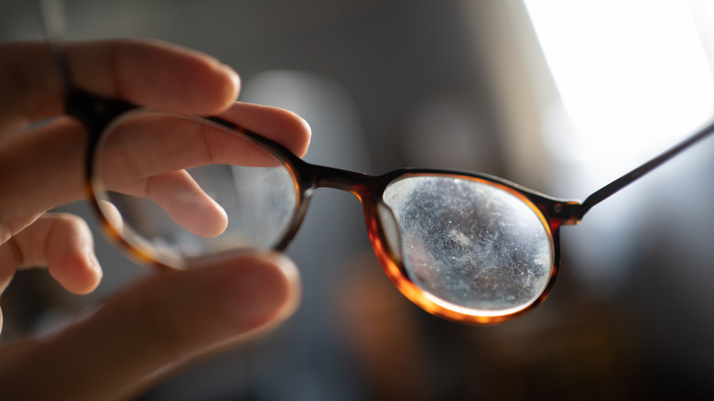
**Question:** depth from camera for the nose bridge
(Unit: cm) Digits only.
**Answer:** 12.3

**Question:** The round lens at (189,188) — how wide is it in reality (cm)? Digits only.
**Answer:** 5.1

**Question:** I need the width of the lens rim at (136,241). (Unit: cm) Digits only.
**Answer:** 4.4

